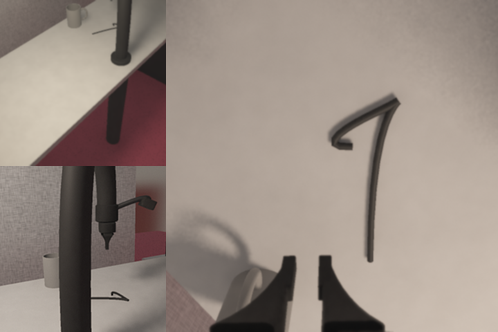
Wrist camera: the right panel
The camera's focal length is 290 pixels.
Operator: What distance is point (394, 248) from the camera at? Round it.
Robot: approximately 12 inches
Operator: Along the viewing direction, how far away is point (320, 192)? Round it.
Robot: approximately 11 inches
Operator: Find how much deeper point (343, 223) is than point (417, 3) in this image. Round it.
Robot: approximately 3 inches
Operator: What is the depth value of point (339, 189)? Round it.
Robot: approximately 11 inches
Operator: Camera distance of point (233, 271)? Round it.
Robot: approximately 13 inches
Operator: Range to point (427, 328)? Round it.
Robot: approximately 14 inches
